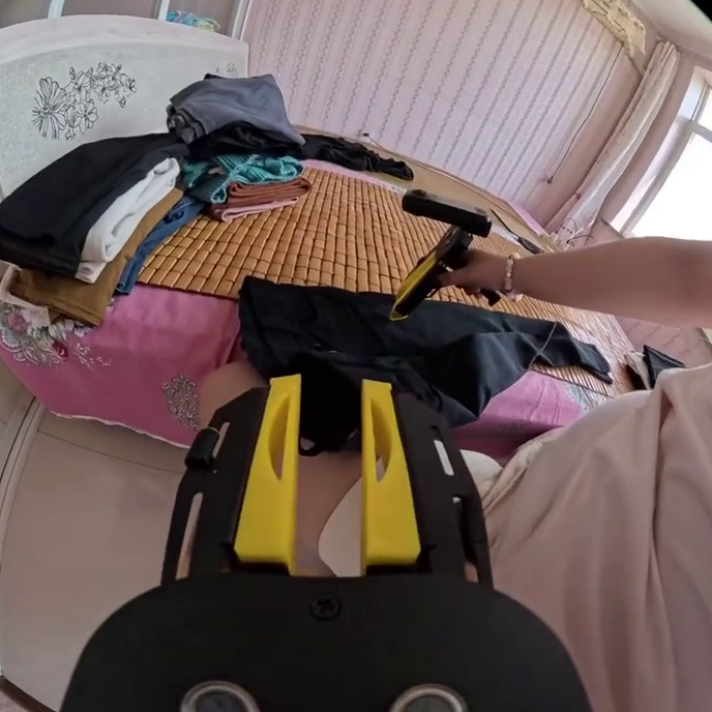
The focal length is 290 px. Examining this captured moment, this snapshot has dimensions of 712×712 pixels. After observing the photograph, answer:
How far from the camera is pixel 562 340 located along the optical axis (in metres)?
0.785

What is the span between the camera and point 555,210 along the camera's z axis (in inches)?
94.48

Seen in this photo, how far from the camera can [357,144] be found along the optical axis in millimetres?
1425

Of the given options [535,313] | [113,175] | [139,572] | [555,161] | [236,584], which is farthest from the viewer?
[555,161]

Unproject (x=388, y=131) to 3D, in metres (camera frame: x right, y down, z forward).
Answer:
(0.294, -1.837, 1.994)

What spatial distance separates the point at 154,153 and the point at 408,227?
0.818 metres

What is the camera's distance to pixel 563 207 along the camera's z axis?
227.2 cm

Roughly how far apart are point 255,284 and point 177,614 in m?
0.513

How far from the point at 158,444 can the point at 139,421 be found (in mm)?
280

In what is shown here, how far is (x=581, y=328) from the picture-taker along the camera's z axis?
1034mm

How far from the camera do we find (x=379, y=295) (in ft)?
1.957

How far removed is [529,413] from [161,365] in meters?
0.789

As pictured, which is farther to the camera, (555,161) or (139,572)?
(555,161)

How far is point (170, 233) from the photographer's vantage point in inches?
21.01

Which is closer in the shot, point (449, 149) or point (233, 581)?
point (233, 581)

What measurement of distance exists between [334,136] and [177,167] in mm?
1962

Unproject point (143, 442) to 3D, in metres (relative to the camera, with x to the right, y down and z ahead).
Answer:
(-0.715, 0.282, 0.788)

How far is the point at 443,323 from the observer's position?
2.063 feet

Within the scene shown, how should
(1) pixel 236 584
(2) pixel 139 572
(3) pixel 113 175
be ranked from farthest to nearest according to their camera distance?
(2) pixel 139 572 > (3) pixel 113 175 > (1) pixel 236 584

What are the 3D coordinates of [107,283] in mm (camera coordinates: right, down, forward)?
(-434, -138, 388)

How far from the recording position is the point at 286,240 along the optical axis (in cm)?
68.1

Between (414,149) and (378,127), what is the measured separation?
35.3 centimetres

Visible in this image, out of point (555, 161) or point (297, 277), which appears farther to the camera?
point (555, 161)
